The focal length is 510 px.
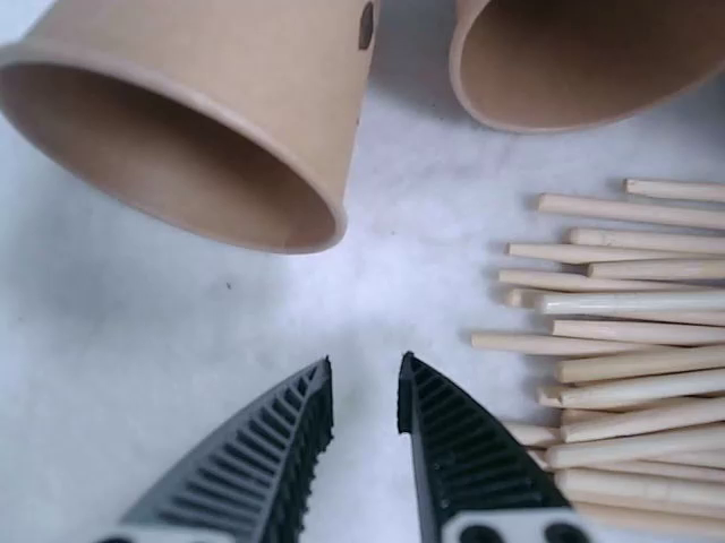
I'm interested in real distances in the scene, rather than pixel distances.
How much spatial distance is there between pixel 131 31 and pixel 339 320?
0.096 m

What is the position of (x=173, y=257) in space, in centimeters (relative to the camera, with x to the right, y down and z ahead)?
(-5.3, -0.3, 15.5)

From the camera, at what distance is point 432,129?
15.3 centimetres

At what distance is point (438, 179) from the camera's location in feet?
0.502

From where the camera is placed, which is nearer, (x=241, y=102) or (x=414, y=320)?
(x=241, y=102)

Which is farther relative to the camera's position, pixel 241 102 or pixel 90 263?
pixel 90 263

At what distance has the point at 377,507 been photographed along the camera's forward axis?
5.78 inches

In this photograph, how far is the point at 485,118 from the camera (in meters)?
0.135

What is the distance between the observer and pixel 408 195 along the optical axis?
0.503 ft

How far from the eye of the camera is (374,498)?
0.148 meters

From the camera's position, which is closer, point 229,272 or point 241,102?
point 241,102

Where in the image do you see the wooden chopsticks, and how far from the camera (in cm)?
(617, 339), 14.2 cm

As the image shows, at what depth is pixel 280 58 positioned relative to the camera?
88mm

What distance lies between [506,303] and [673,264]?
4.6 centimetres

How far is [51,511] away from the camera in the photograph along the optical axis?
5.95 inches

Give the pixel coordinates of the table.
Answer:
(170, 339)

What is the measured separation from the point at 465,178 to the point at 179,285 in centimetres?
9.1

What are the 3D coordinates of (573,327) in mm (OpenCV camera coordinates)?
(61, 17, 142)

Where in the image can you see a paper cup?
[193,113]
